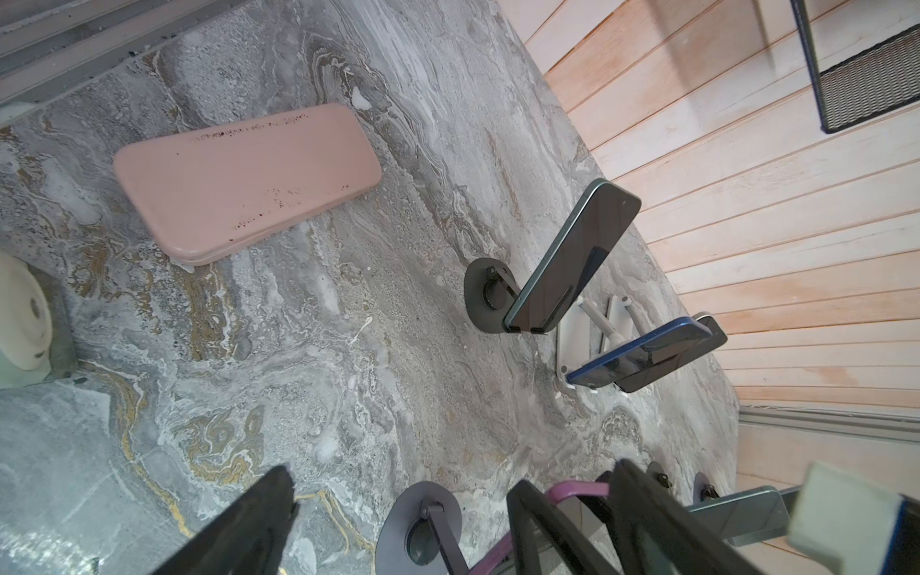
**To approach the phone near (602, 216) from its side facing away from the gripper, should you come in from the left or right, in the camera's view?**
Right.

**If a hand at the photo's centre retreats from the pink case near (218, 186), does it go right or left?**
Right.

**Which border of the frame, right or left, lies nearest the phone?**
Right.

